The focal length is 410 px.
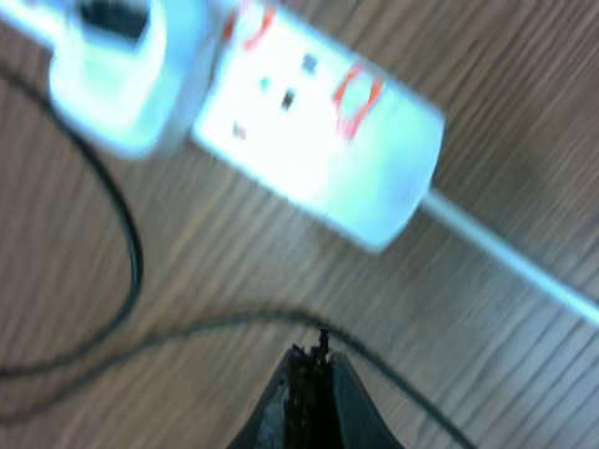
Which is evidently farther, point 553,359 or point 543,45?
point 553,359

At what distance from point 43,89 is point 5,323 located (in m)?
0.14

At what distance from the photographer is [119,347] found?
0.24m

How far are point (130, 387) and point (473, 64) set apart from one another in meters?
0.26

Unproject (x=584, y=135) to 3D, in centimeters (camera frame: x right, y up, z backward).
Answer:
(13.4, 4.2, -18.0)

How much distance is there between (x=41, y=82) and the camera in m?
0.22

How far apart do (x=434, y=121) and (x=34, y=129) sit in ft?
0.67

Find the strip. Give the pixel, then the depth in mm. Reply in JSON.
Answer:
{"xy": [302, 119], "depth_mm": 175}

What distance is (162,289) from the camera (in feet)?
0.75

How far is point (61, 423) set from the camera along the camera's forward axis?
0.26 metres

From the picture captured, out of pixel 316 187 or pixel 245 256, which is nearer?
pixel 316 187

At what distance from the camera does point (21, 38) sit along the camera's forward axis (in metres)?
0.21

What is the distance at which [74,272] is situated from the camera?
9.27 inches

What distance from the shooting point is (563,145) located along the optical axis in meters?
0.18

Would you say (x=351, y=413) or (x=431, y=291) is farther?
(x=431, y=291)

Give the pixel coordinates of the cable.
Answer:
(136, 256)

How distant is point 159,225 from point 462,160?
0.16m

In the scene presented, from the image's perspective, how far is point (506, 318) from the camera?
203 millimetres

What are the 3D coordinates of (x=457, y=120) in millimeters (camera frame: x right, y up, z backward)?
(75, 49, -187)
